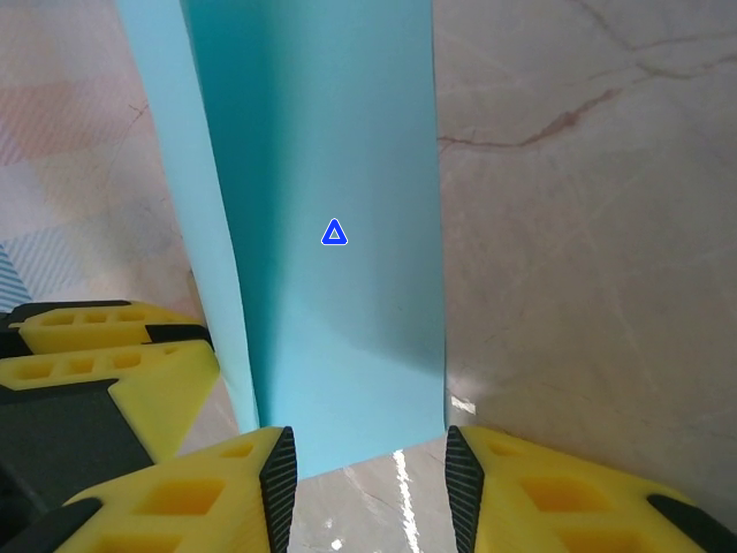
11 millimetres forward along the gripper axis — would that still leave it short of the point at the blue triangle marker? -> Yes.
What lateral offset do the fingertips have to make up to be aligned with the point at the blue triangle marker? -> 8 millimetres to the left.
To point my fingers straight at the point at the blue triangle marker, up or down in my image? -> Up.
